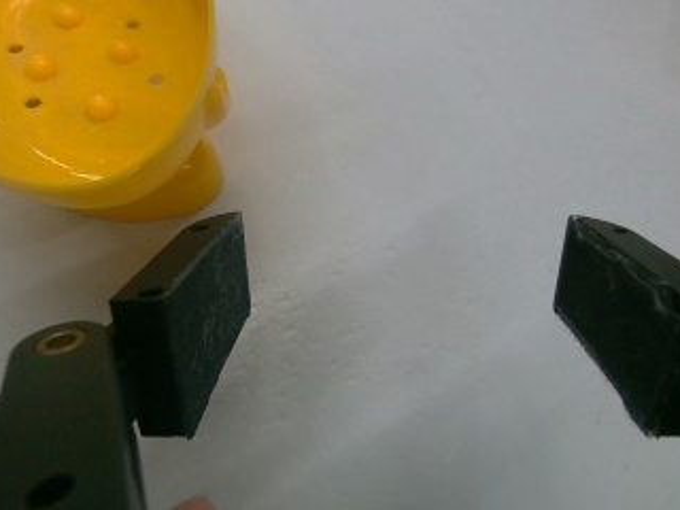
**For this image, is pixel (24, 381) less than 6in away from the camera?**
Yes

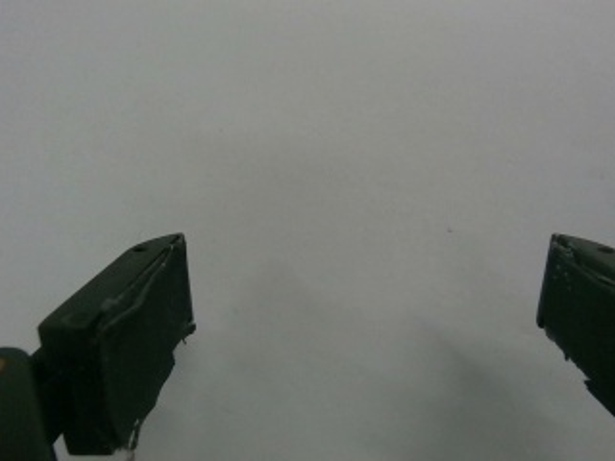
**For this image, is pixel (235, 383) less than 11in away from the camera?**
Yes

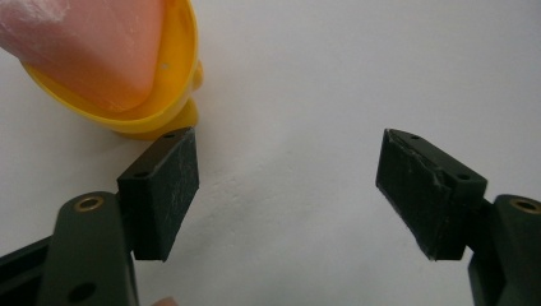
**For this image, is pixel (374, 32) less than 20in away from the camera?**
Yes

